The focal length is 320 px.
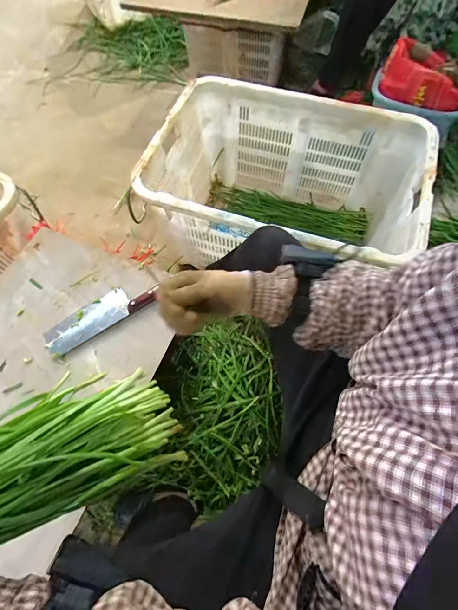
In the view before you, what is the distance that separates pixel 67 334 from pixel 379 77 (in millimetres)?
1224

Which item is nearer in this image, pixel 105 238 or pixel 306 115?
pixel 306 115

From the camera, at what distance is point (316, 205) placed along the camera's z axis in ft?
3.824

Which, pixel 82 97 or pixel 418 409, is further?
pixel 82 97

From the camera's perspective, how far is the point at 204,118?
38.50 inches

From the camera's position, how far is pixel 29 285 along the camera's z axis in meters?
0.691

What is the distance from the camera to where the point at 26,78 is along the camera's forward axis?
4.600ft

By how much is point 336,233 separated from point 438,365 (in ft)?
2.885

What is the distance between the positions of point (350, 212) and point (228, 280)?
861mm

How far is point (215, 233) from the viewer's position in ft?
2.612

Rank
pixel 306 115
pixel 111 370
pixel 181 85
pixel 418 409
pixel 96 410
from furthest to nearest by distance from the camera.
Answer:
pixel 181 85 > pixel 306 115 > pixel 111 370 > pixel 96 410 > pixel 418 409

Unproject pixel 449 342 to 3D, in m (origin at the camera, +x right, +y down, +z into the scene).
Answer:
(0.170, 0.029, 0.244)

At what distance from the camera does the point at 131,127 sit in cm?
129.8

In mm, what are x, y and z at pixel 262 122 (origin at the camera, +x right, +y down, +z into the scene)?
(100, -550, 951)

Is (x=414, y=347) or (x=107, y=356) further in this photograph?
(x=107, y=356)

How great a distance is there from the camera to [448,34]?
1213mm

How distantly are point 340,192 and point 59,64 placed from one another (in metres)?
1.371

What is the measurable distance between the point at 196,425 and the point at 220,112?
0.888 meters

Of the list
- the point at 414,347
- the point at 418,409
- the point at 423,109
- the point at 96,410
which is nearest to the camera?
the point at 418,409

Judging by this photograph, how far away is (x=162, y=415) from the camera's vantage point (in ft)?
1.128

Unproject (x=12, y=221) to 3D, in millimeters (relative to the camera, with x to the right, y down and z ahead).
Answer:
(-522, -202, 761)

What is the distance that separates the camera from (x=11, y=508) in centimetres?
24.9

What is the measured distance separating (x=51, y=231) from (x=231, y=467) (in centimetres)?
68.4
